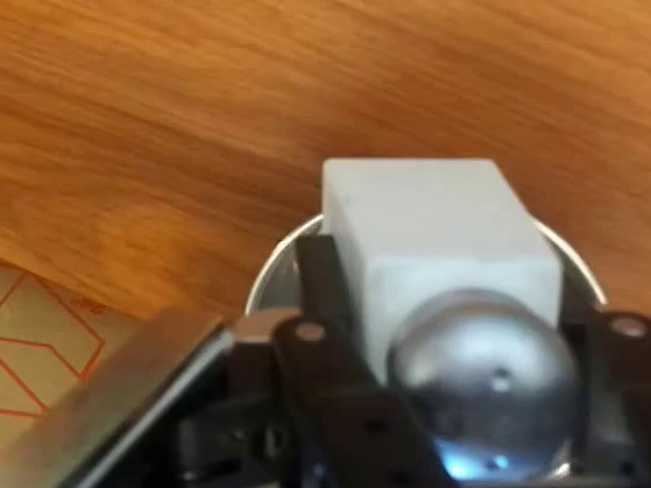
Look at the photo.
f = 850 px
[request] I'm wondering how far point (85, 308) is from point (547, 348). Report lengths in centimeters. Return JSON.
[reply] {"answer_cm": 29.5}
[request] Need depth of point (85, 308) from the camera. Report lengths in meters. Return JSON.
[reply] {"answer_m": 0.388}
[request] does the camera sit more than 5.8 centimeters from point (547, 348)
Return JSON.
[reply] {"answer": true}
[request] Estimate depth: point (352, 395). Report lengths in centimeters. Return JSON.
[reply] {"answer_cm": 10.5}
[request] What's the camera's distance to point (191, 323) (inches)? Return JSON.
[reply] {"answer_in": 4.8}
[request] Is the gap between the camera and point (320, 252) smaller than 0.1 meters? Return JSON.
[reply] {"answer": false}
